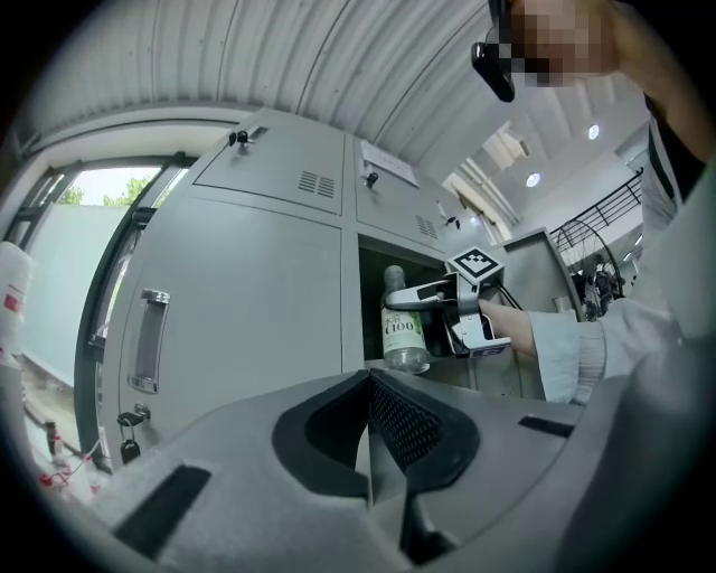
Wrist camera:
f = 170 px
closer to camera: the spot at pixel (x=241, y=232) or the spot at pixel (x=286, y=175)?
the spot at pixel (x=241, y=232)
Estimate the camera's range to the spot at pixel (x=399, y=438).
0.07 metres
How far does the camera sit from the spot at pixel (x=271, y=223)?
0.22 metres
